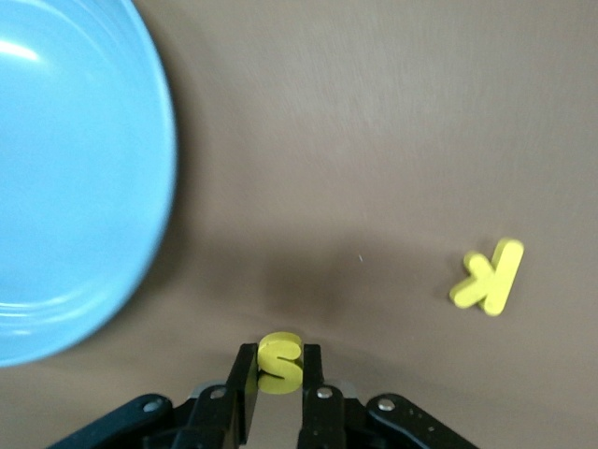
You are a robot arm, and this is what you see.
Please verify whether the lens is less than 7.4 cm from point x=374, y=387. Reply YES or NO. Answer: NO
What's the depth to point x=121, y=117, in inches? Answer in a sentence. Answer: From the viewpoint of this photo, point x=121, y=117 is 6 in away.
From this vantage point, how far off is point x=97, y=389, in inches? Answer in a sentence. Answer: Point x=97, y=389 appears at a camera distance of 7 in.
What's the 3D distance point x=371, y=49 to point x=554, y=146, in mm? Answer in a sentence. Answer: In the real scene, point x=371, y=49 and point x=554, y=146 are separated by 87 mm, point to point.
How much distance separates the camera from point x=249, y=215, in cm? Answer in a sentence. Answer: From the lens, point x=249, y=215 is about 17 cm away.
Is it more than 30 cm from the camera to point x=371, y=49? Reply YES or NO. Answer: NO
